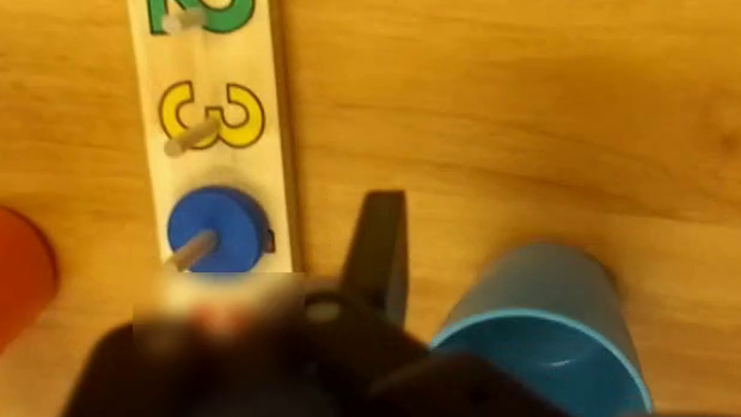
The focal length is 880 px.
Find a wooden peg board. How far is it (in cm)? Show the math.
Pixel: (202, 49)
Edge pixels: (132, 59), (277, 44)
Apparent size = √((277 - 132)² + (59 - 44)²) = 146 px
Physical size ≈ 5.7 cm
Depth = focal length · physical size / apparent size = 880 · 5.7 / 146 = 34.4 cm
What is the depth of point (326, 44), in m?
0.34
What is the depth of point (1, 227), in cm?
35.5
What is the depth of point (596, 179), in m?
0.34
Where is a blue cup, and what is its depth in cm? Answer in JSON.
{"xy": [547, 313], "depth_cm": 26.3}
